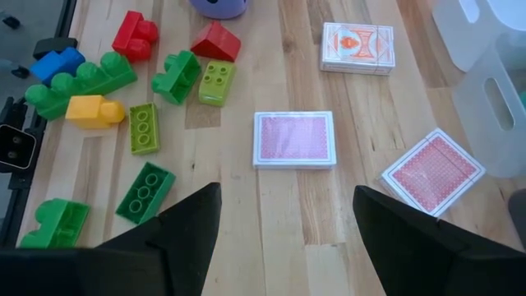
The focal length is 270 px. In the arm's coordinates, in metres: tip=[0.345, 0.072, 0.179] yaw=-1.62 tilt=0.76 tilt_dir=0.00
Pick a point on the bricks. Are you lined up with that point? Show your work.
Bricks: at (156, 191)
Spot straight below the gripper: (281, 235)
Gap right in the picture ≈ -0.136 m
Gap up in the picture ≈ 0.045 m
Picture right, in the arm's axes = (cos(yaw), sin(yaw)) = (cos(-1.62), sin(-1.62)) = (-0.049, -0.999)
Picture up, in the arm's axes = (-sin(yaw), cos(yaw)) = (0.999, -0.049)
Move = gap right * picture right + gap up * picture up = -0.136 * (-0.049, -0.999) + 0.045 * (0.999, -0.049) = (0.052, 0.134) m
Goal = tip + move = (0.345, 0.072) + (0.052, 0.134) = (0.397, 0.206) m
Length of the move = sqrt(0.052^2 + 0.134^2) = 0.144 m
Lined up (within 0.02 m)? 0.144 >= 0.02, so no
